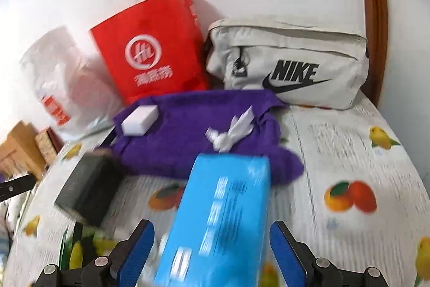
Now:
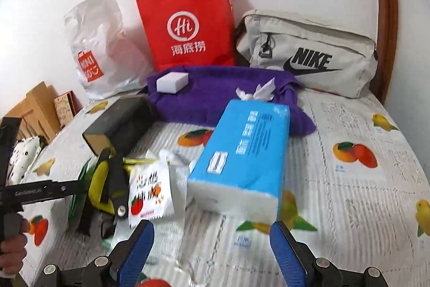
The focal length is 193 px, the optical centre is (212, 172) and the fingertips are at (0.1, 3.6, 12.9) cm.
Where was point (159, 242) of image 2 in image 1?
out of view
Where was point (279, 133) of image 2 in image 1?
[254, 209]
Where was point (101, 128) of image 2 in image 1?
[68, 199]
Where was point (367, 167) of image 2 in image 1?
[365, 213]
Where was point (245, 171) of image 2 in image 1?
[212, 276]
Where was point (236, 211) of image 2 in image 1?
out of view
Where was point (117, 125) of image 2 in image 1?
[84, 192]
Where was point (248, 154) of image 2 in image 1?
[214, 252]
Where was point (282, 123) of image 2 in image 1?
[258, 191]
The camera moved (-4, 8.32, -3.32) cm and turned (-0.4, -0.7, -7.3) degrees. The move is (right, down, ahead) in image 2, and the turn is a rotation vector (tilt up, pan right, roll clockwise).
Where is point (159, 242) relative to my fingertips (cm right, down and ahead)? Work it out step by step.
In image 1: out of view, so can't triangulate
Estimated depth ≈ 17.9 cm
Right of the camera ≈ -5.2 cm
Down from the camera ≈ 7.0 cm
Offset = (right, down, depth) - fingertips = (-5.2, 7.0, 17.9) - (0.1, 3.6, 12.9) = (-5.3, 3.4, 5.0) cm
If I closed now, would that point be between the fingertips? no
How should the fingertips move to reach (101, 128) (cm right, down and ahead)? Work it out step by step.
In image 1: (68, 199)
Lens distortion: too large to triangulate
Estimated depth ≈ 26.7 cm
Right of the camera ≈ -17.8 cm
Down from the camera ≈ -7.1 cm
Offset = (right, down, depth) - fingertips = (-17.8, -7.1, 26.7) - (0.1, 3.6, 12.9) = (-17.9, -10.7, 13.8) cm
If I closed now, would that point be between the fingertips? no
